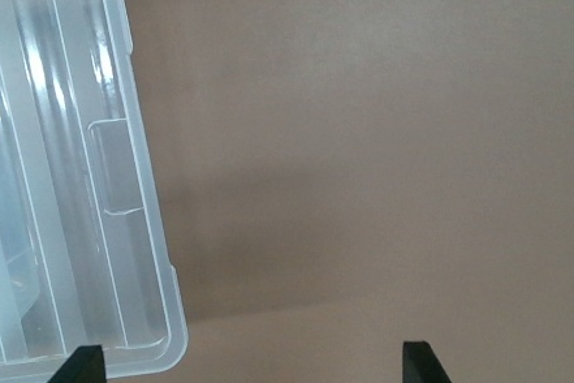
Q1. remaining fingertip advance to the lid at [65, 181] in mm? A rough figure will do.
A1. 348 mm.

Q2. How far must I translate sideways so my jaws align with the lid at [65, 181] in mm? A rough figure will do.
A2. 211 mm to the left.

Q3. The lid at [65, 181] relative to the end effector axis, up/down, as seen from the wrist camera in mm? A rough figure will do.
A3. 7 mm up.

